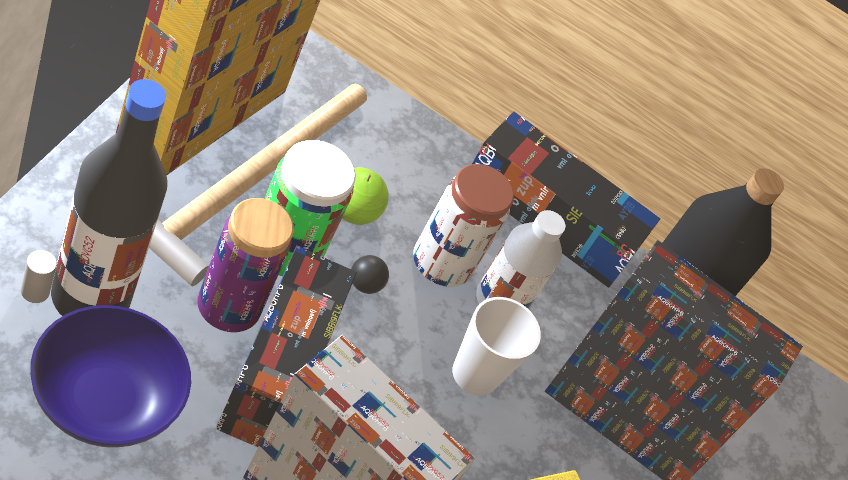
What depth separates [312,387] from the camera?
4.124ft

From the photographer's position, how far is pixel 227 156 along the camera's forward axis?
5.421 feet

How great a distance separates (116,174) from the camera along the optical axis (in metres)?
1.320

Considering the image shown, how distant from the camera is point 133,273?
4.695ft

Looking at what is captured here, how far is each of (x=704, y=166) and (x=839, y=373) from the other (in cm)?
38.0

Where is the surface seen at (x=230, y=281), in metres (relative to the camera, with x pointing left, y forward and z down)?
(0.180, 1.458, 0.038)

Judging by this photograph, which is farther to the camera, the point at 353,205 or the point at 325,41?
the point at 325,41

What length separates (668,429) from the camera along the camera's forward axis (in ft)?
5.048

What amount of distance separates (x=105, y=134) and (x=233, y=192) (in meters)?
0.148

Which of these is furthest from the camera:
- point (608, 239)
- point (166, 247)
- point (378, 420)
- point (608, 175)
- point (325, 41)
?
point (608, 175)

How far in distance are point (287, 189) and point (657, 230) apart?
2.864 ft

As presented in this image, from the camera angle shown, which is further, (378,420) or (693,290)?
(693,290)

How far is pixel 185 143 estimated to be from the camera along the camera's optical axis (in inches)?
62.64

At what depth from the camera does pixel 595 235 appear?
5.505 ft

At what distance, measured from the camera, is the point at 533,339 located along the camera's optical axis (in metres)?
1.535

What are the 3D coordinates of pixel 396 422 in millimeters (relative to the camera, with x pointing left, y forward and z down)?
(22, 1263, 147)
